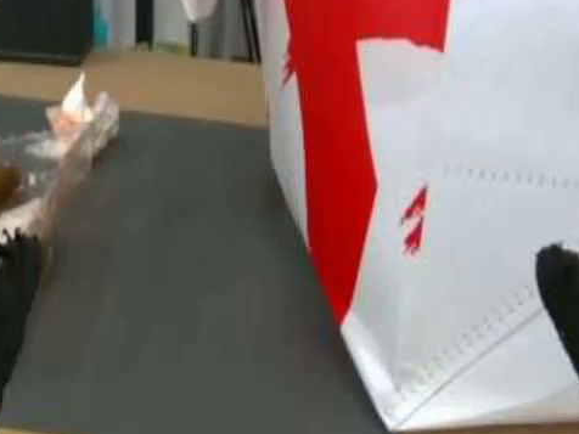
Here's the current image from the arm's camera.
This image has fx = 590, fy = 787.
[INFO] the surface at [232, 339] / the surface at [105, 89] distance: 39.9 cm
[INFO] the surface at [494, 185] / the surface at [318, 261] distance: 9.9 cm
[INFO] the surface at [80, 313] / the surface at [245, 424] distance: 11.7 cm
